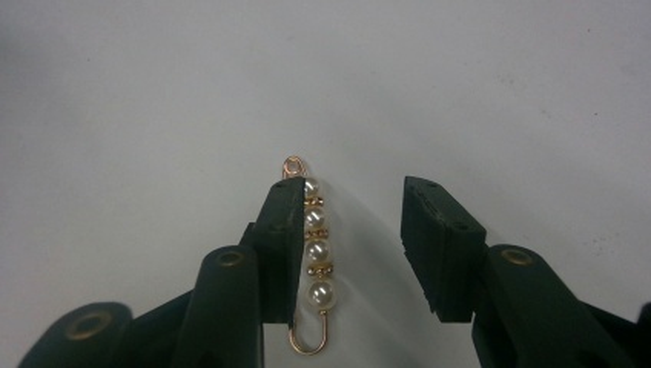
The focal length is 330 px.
Pick the nearer of the surface at (544, 123) and the surface at (519, 266). Return JSON.
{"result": "surface at (519, 266)"}
Taking the surface at (446, 347) as the closer one, how much farther is the surface at (57, 272) (millimetres)? Return JSON.
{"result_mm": 25}
Judging from the image, how far is the pearl brooch near (313, 255) from the surface at (446, 347) (millimetres)? Return JSON.
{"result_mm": 56}
Can you tell if the pearl brooch near (313, 255) is more than 300 millimetres away from the camera? Return JSON.
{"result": false}
